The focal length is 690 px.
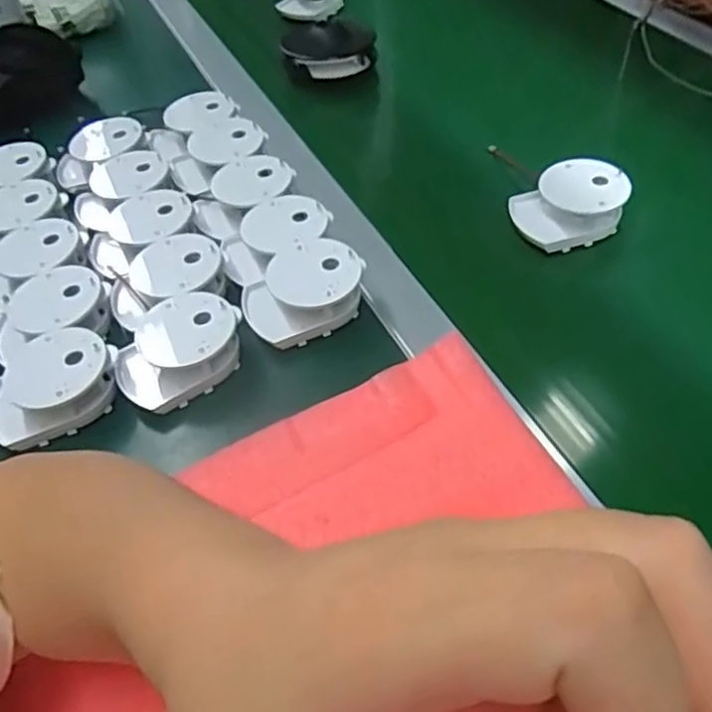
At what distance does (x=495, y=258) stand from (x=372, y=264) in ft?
2.106

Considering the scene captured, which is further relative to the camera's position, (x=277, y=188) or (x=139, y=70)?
(x=139, y=70)

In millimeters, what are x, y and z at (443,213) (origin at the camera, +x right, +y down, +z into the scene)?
(137, -224, 1083)

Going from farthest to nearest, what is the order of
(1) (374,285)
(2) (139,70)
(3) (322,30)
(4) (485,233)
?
(4) (485,233) → (2) (139,70) → (3) (322,30) → (1) (374,285)

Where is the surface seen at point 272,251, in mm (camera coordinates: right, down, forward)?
(-58, -73, 479)

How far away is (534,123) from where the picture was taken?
3.220 ft

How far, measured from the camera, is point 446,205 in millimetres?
1072

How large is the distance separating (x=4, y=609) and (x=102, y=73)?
0.743 meters

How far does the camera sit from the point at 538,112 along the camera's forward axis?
97.3cm

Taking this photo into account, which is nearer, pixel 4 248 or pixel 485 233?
pixel 4 248

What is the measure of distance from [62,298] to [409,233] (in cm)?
73.0

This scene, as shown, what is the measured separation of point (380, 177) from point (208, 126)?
54.0 centimetres

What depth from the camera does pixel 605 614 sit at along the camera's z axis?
93 millimetres

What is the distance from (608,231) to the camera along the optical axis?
50.5 cm

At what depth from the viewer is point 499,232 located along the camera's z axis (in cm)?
106.4

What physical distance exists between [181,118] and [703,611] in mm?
611

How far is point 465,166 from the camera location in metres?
1.046

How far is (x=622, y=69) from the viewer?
2.914 ft

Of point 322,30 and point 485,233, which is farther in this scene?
point 485,233

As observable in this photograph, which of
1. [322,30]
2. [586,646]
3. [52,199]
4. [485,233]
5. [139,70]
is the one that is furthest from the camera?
[485,233]

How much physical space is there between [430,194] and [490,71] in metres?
0.200

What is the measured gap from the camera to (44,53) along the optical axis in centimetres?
67.4

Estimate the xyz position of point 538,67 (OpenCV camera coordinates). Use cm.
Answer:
(24.9, -39.4, 94.1)
